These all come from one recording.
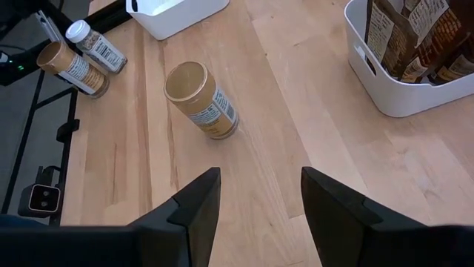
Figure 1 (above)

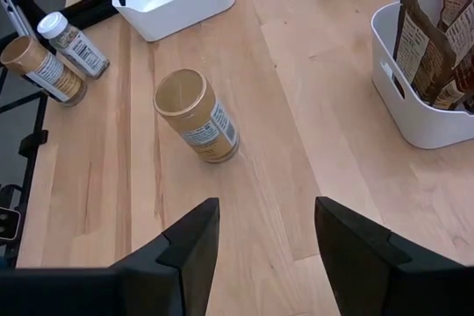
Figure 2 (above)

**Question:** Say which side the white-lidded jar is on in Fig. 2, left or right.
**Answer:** Left

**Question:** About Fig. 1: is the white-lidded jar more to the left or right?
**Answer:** Left

